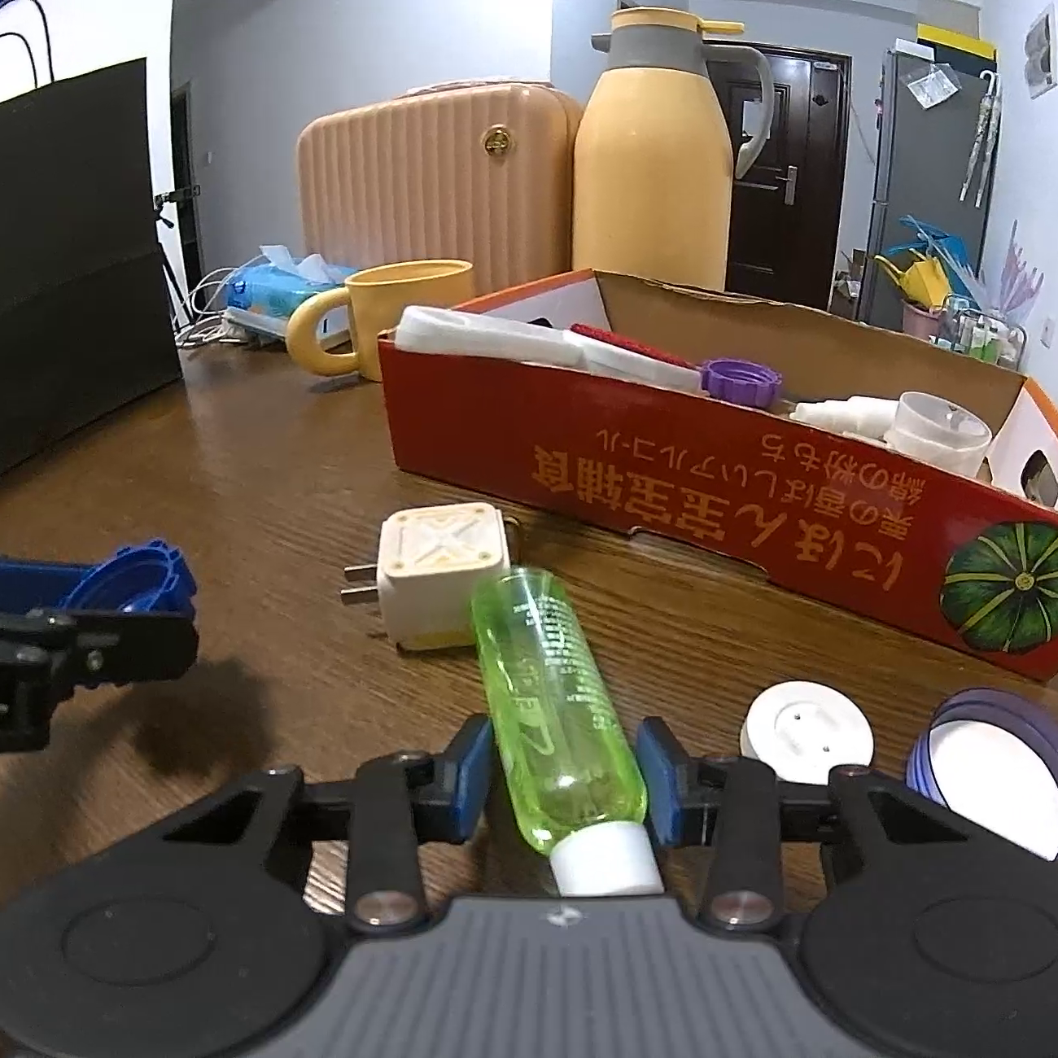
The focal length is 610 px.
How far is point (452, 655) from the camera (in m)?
0.199
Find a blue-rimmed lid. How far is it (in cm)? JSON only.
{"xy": [992, 758], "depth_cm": 15.7}
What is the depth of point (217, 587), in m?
0.224
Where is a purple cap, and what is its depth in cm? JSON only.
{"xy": [748, 383], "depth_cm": 35.1}
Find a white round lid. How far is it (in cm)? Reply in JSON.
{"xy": [802, 729], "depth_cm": 16.4}
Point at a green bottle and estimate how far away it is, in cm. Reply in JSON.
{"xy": [575, 784], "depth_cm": 11.5}
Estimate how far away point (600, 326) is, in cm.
41.6
